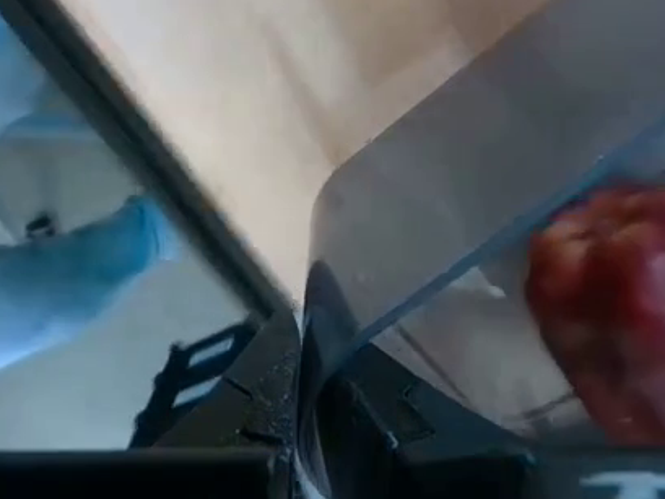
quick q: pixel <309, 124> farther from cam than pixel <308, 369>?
Yes.
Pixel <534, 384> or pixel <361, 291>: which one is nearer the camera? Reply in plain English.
Looks like pixel <361, 291>.
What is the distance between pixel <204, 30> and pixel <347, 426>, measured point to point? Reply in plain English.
They're about 137 millimetres apart.
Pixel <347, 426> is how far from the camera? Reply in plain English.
About 77 millimetres from the camera.
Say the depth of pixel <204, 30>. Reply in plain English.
Pixel <204, 30> sits about 165 millimetres away.
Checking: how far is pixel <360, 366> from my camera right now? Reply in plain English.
Close to 80 millimetres.
